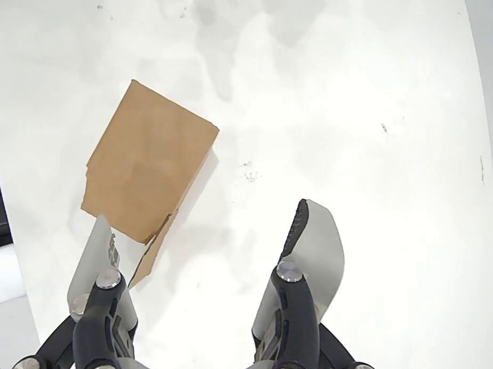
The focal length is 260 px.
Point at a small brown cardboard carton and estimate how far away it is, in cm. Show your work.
Pixel: (149, 155)
Edge pixels: (88, 162), (179, 207)
Apparent size = √((179 - 88)² + (207 - 162)²) = 102 px
Real size ≈ 8.3 cm
Depth = focal length · real size / apparent size = 260 · 8.3 / 102 = 21.2 cm
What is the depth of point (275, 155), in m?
0.29
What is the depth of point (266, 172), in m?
0.29
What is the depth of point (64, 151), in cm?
28.7
